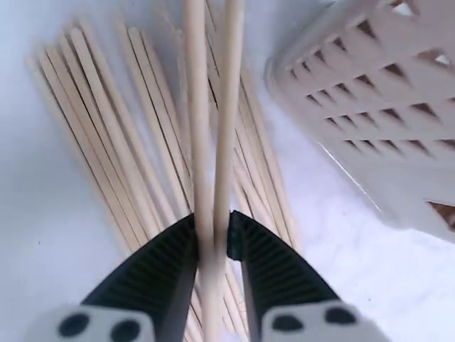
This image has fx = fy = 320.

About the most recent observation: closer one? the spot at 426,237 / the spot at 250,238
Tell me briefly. the spot at 250,238
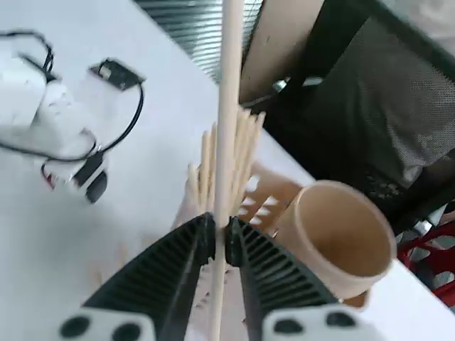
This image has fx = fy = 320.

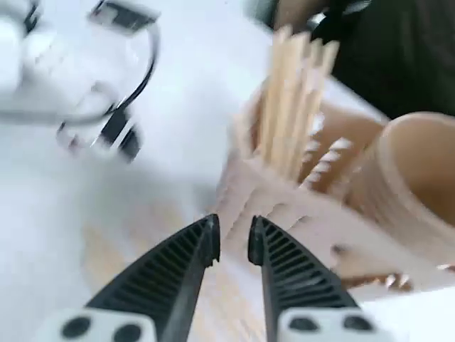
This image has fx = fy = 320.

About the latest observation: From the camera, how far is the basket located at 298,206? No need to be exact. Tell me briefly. I'd say 18 centimetres.
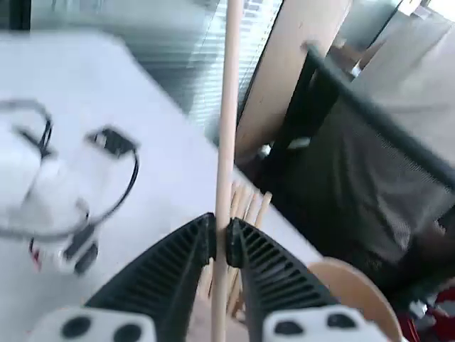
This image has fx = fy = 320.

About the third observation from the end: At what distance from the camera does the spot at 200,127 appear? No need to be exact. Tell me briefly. I'd say 51 centimetres.
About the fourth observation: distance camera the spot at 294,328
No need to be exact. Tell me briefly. Estimated at 7 centimetres.
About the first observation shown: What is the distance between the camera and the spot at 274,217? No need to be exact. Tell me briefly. 21 centimetres or so.
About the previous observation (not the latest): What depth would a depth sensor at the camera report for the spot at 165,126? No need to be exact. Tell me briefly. About 36 centimetres from the camera.
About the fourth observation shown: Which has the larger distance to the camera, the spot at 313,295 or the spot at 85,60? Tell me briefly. The spot at 85,60 is farther.
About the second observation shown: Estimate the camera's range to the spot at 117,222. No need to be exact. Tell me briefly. Maybe 36 centimetres.
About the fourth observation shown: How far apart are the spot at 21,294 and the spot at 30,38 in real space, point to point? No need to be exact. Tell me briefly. Estimated: 49 centimetres.
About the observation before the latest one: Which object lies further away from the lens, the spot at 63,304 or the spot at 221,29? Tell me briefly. The more distant is the spot at 221,29.
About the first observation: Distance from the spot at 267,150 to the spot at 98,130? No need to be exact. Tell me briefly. About 10 centimetres, straight-line.
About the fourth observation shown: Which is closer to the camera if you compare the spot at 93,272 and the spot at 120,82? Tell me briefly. Looks like the spot at 93,272.
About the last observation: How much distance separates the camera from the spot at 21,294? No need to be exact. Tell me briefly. I'd estimate 30 centimetres.
